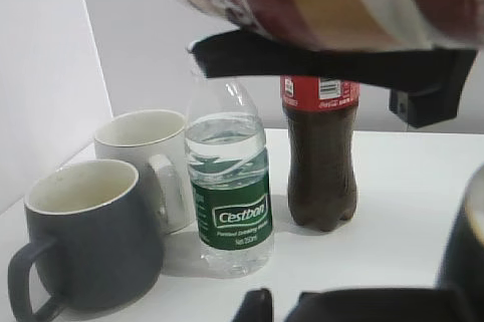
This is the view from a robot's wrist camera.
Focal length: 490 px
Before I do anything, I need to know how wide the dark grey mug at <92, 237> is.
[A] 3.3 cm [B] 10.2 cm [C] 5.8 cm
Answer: B
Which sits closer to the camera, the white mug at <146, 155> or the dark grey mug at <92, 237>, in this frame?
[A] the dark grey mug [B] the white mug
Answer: A
